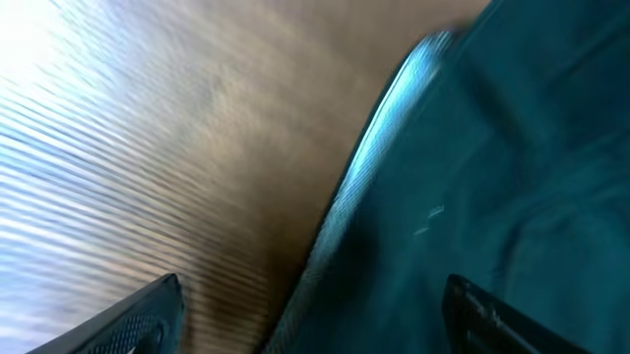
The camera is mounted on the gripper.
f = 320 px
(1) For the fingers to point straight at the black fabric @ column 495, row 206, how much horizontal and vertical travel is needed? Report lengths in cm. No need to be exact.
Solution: Right 8cm; up 0cm.
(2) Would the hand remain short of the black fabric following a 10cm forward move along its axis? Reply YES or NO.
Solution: NO.
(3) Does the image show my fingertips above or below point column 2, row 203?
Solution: Below.
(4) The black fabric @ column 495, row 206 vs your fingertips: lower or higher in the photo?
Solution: Higher.
